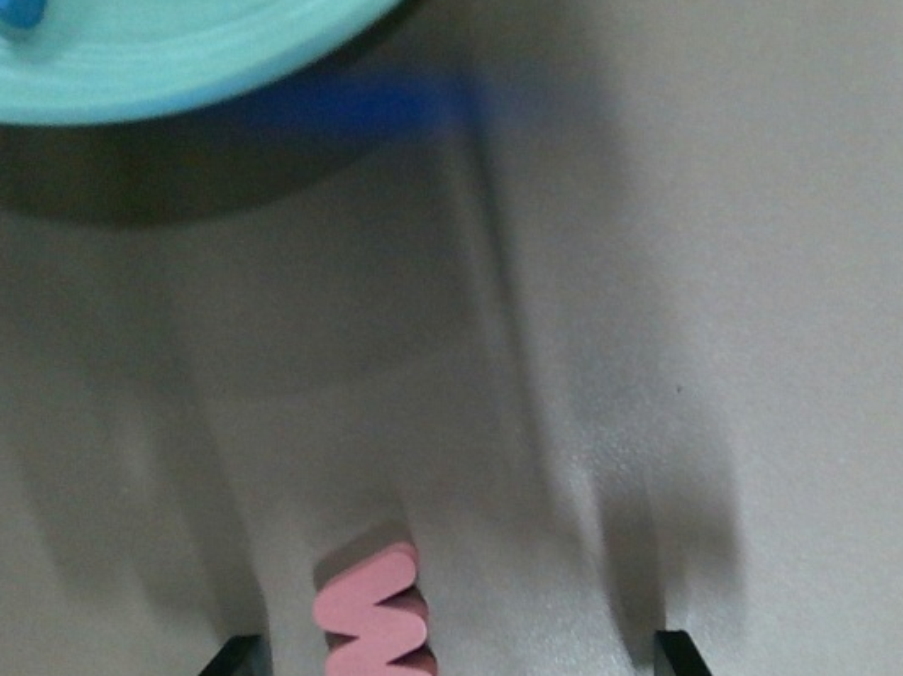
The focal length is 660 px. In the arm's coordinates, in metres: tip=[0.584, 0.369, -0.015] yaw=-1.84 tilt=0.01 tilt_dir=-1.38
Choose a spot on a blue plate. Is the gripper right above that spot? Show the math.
Blue plate: at (107, 56)
Spot straight below the gripper: (461, 641)
Offset right in the image ~ -0.068 m
Offset up in the image ~ 0.134 m
Image right, in the arm's axes = (cos(yaw), sin(yaw)) = (cos(-1.84), sin(-1.84)) = (-0.266, -0.964)
Image up, in the arm's axes = (-sin(yaw), cos(yaw)) = (0.964, -0.266)
Move = offset right * image right + offset up * image up = -0.068 * (-0.266, -0.964) + 0.134 * (0.964, -0.266) = (0.147, 0.030) m
Goal = tip + move = (0.584, 0.369) + (0.147, 0.030) = (0.731, 0.399) m
Distance to move = sqrt(0.147**2 + 0.030**2) = 0.150 m
Lined up (within 0.02 m)? 0.150 >= 0.02, so no
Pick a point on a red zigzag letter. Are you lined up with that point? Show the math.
Red zigzag letter: at (360, 607)
Spot straight below the gripper: (461, 641)
Offset right in the image ~ -0.021 m
Offset up in the image ~ 0.017 m
Image right, in the arm's axes = (cos(yaw), sin(yaw)) = (cos(-1.84), sin(-1.84)) = (-0.266, -0.964)
Image up, in the arm's axes = (-sin(yaw), cos(yaw)) = (0.964, -0.266)
Move = offset right * image right + offset up * image up = -0.021 * (-0.266, -0.964) + 0.017 * (0.964, -0.266) = (0.022, 0.016) m
Goal = tip + move = (0.584, 0.369) + (0.022, 0.016) = (0.606, 0.385) m
Distance to move = sqrt(0.022**2 + 0.016**2) = 0.027 m
Lined up (within 0.02 m)? 0.027 >= 0.02, so no
